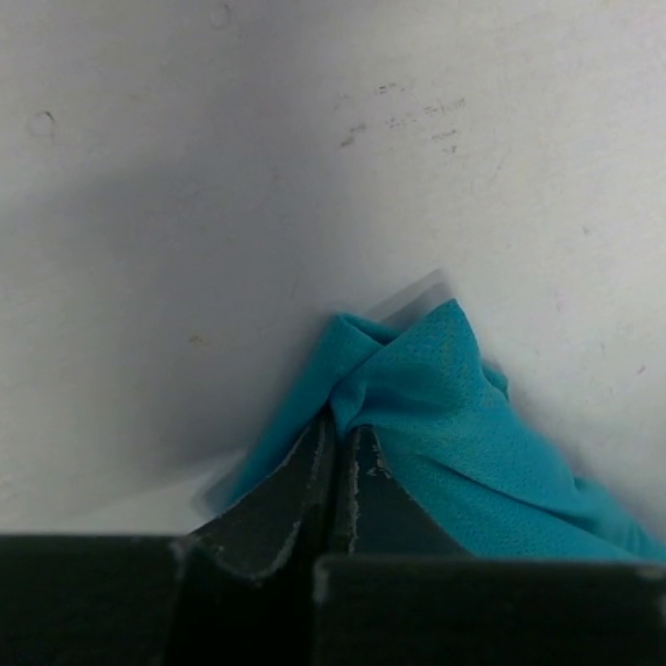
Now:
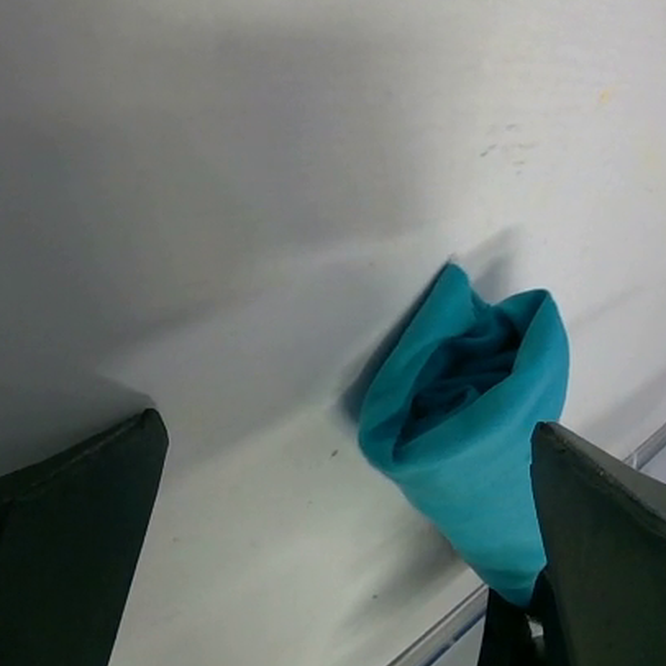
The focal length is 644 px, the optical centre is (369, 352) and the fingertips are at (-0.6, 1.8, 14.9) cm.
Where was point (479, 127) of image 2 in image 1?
[310, 102]
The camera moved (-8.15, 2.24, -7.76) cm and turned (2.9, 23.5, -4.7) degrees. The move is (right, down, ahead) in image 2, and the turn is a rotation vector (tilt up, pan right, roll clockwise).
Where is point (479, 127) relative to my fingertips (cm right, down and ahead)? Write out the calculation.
Match in image 1: (310, 102)
Lens distortion: small
Corrected for the turn = (310, 102) rotated by (-2.9, -23.5, 4.7) degrees = (44, 94)
Shift in x = 44 − 479 = -435 px
Pixels from centre = 44 − 369 = -325 px
Depth = (focal length × move right − pixels from centre × move ahead) / shift = (644 × (-8.15) − (-325) × (-7.76)) / (-435) = (-5248.6 − 2522) / (-435) = -7770.6 / (-435) = 17.9 cm
Right of the camera = (x − centre x) × depth / focal length = (479 − 369) × 17.9 / 644 = 3.1 cm
Down from the camera = (y − centre y) × depth / focal length = (127 − 352) × 17.9 / 644 = -6.3 cm
From the fingertips = (right, down, depth) − fingertips = (3.1, -6.3, 17.9) − (-0.6, 1.8, 14.9) = (3.7, -8.1, 3.0) cm
Between the fingers? no
